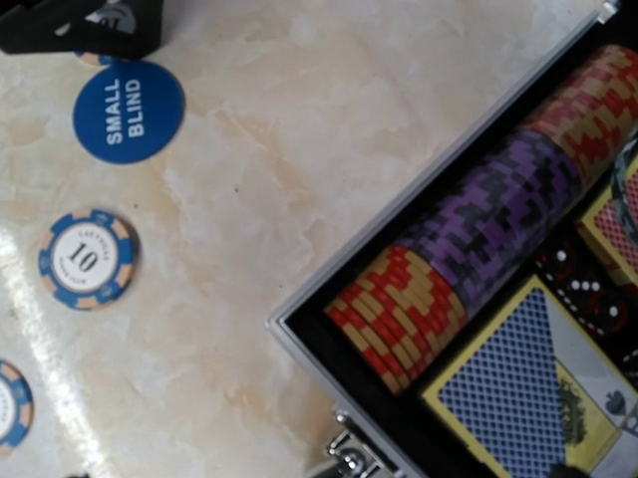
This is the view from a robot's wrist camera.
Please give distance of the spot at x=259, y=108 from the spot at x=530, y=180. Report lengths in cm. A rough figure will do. I'd say 12 cm.
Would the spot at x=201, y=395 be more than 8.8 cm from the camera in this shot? yes
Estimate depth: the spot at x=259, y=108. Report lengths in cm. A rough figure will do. 22 cm, roughly.
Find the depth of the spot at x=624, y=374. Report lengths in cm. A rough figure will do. About 18 cm from the camera.
